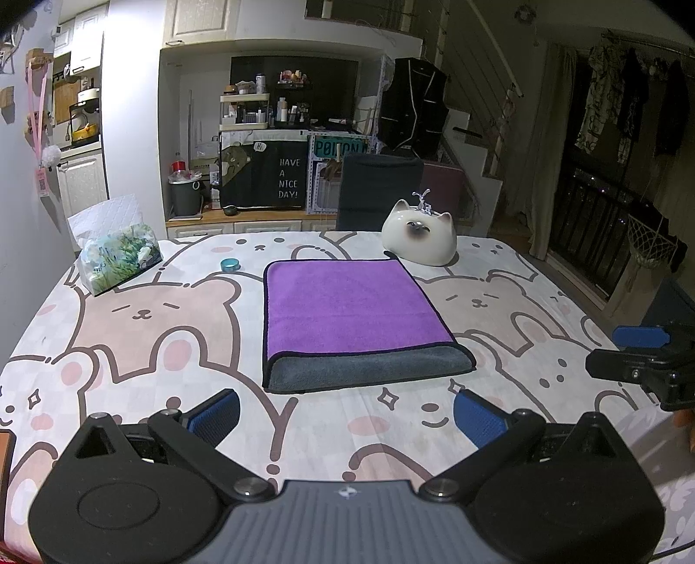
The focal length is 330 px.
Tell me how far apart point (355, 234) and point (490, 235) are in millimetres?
2388

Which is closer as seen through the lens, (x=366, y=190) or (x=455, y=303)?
(x=455, y=303)

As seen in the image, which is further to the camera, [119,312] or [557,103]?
[557,103]

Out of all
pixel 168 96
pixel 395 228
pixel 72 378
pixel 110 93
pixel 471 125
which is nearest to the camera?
pixel 72 378

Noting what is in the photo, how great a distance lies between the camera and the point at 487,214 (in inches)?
99.54

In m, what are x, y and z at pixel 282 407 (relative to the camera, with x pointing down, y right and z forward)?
(0.109, -0.077, 0.377)

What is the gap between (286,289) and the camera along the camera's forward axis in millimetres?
569

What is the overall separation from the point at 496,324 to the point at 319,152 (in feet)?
6.14

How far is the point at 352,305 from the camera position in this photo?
0.55 m

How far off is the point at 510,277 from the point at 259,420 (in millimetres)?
663

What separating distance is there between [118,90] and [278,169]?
132.6 cm

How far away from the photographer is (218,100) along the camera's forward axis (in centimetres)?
192.7

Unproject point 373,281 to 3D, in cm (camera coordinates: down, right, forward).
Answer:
(-6.8, 5.3, 62.0)

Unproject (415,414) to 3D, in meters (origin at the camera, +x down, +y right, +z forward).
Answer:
(0.123, 0.087, 0.391)

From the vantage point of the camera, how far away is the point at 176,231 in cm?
206.1

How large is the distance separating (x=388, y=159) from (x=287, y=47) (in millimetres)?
1337

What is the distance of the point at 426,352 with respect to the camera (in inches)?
18.20

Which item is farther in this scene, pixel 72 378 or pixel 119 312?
pixel 119 312

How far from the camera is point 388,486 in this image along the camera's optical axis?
6.1 centimetres

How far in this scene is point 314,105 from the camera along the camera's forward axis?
6.824 feet

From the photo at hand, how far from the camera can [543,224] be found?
2.69m

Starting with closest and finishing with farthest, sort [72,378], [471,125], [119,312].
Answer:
[72,378], [119,312], [471,125]

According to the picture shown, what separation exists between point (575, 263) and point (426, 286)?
2825mm
